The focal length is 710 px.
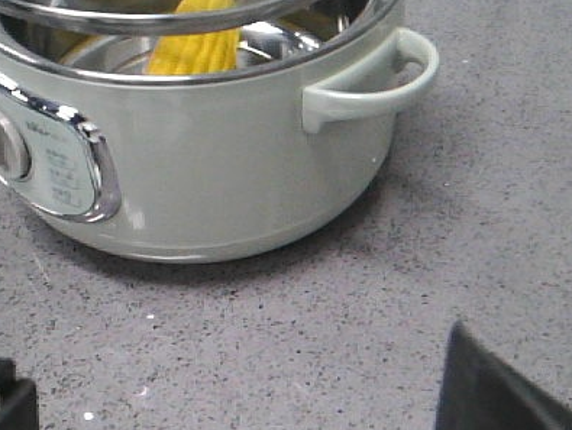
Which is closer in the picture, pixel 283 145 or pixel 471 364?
pixel 471 364

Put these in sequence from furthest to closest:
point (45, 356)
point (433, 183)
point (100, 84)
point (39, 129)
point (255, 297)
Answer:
point (433, 183) > point (255, 297) > point (45, 356) > point (39, 129) > point (100, 84)

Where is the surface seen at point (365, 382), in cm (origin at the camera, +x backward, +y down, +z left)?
(-35.5, 8.2, -3.8)

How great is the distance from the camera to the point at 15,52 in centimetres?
31.6

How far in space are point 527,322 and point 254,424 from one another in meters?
0.154

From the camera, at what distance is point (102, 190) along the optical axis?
33.5 cm

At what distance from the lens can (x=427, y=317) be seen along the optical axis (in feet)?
1.263

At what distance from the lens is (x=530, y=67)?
0.559 metres

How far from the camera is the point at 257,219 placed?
1.192ft

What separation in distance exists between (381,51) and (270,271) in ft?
0.445

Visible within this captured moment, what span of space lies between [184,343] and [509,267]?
0.186 metres

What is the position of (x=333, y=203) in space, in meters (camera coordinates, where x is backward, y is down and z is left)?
(-0.388, -0.006, -0.026)

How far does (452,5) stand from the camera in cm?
62.6

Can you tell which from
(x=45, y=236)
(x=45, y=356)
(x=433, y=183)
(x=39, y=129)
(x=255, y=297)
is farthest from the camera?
(x=433, y=183)

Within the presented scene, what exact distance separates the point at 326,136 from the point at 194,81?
7.7 cm

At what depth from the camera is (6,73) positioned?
1.073 ft

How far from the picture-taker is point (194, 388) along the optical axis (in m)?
0.349

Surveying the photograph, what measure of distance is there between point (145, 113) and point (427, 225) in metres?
0.199

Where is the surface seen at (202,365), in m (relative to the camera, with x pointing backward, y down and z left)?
(-0.358, 0.076, 0.042)

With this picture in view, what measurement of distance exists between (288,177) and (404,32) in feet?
0.298

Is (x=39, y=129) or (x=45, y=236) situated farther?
(x=45, y=236)

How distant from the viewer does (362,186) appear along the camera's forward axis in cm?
40.7

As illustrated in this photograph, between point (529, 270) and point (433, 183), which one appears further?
point (433, 183)
